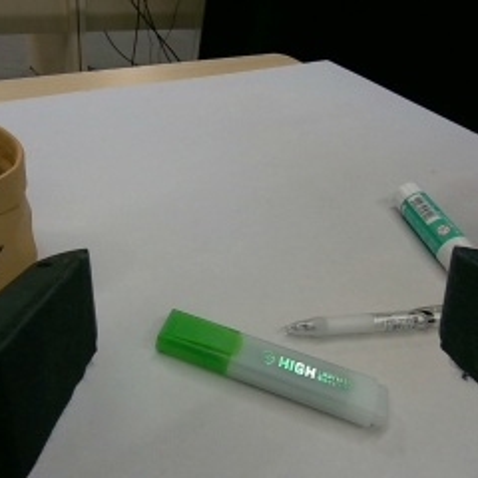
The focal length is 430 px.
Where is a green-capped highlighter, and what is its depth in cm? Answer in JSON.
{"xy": [301, 377], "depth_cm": 21.5}
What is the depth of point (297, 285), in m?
0.285
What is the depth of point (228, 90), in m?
0.522
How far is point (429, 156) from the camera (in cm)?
47.8
